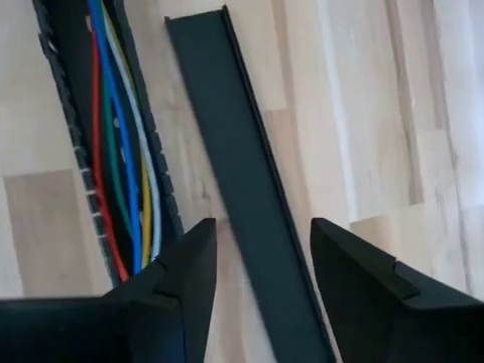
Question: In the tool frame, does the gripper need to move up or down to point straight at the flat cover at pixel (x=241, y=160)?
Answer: down

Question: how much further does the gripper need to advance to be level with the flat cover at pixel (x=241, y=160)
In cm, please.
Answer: 16.2 cm

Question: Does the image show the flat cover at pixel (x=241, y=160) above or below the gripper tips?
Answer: above

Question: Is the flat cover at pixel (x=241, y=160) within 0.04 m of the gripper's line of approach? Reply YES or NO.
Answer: YES

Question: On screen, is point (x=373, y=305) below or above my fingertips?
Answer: below

